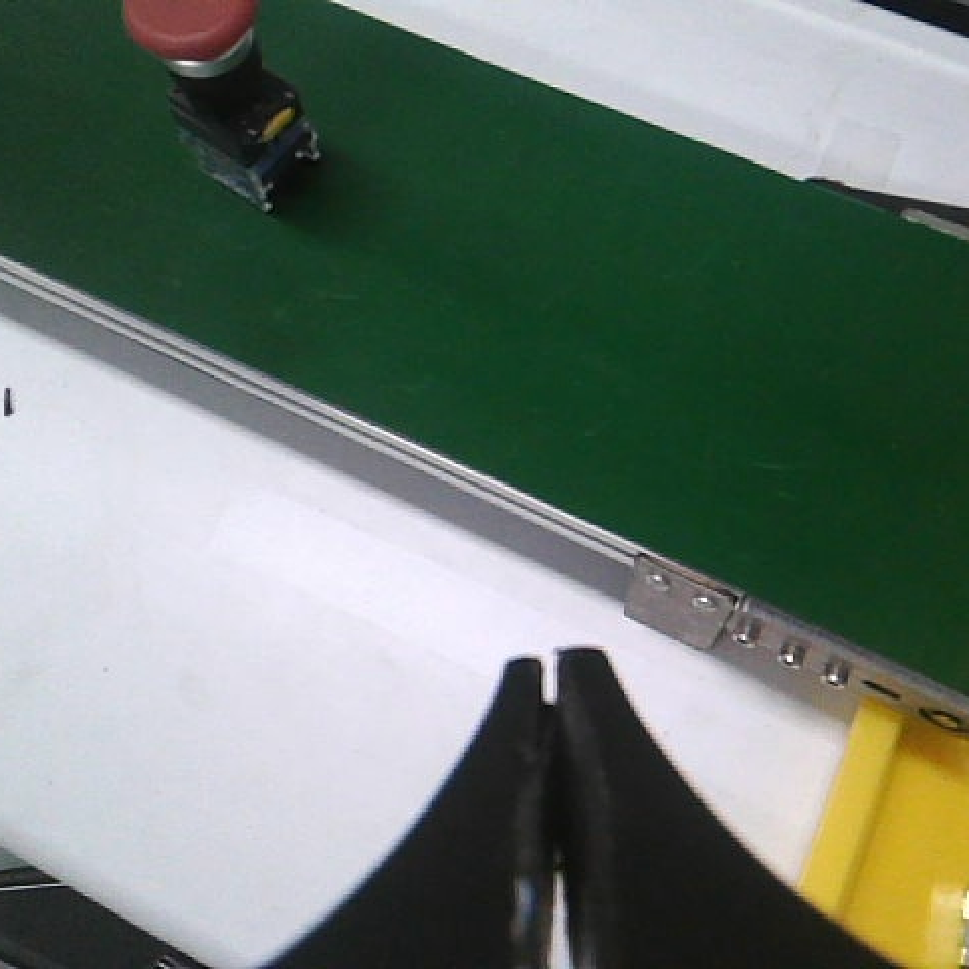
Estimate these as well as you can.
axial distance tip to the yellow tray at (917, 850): 16 cm.
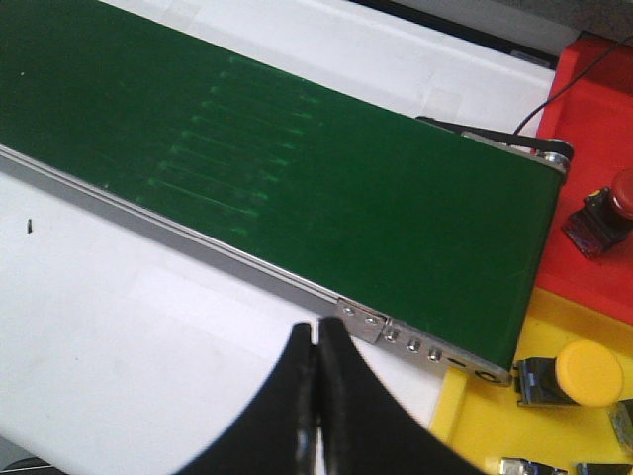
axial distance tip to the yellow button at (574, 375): 13 cm.
